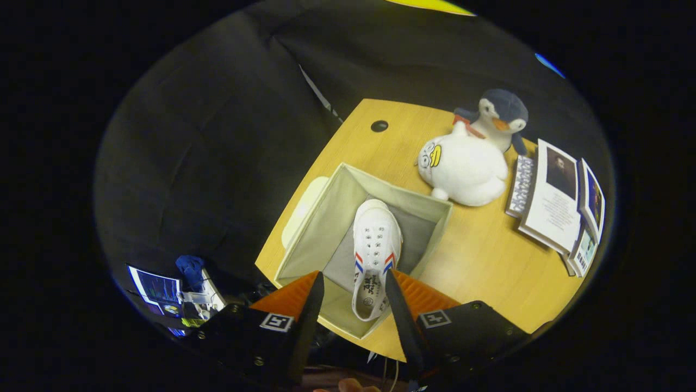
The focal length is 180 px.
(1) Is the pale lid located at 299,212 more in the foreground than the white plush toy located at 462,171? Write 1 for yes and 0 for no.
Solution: 0
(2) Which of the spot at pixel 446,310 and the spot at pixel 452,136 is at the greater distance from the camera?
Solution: The spot at pixel 452,136.
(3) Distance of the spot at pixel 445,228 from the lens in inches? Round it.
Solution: 8 in.
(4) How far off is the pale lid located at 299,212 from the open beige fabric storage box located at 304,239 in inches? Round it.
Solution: 10 in.
